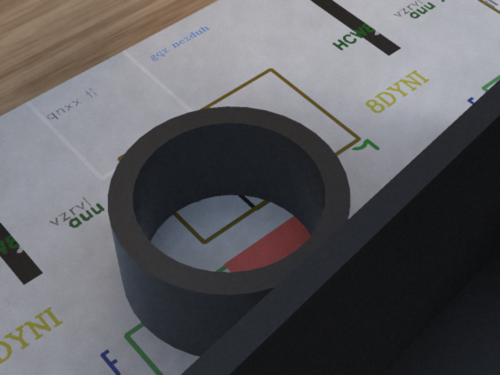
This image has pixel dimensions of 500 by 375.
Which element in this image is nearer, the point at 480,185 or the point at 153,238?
the point at 480,185

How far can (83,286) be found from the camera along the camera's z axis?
1.250 feet

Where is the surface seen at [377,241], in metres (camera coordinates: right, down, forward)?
(0.036, 0.015, 0.254)

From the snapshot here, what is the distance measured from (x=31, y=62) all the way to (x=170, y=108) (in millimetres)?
72

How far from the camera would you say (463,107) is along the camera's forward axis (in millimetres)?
449

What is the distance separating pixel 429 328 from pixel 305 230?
71 mm

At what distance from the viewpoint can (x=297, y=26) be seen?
0.49m

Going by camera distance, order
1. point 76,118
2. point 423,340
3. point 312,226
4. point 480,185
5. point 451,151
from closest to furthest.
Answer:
point 451,151
point 480,185
point 423,340
point 312,226
point 76,118

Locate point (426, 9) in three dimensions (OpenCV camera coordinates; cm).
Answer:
(9.9, -9.9, 49.8)

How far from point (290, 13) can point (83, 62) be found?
0.389ft

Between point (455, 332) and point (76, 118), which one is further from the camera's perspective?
point (76, 118)

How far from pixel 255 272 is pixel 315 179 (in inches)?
2.31

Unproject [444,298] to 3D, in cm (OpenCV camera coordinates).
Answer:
(7.8, 4.4, 35.8)

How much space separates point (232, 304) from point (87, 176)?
0.417 feet

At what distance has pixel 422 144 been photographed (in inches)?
17.03

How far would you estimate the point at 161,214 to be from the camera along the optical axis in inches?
15.62

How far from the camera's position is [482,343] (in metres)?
0.36

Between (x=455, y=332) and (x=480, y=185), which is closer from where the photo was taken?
(x=480, y=185)

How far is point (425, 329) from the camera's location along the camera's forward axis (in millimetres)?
363

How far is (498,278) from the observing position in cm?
37.9

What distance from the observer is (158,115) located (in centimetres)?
44.6

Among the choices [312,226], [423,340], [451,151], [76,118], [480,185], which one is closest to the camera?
[451,151]

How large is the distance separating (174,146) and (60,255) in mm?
72
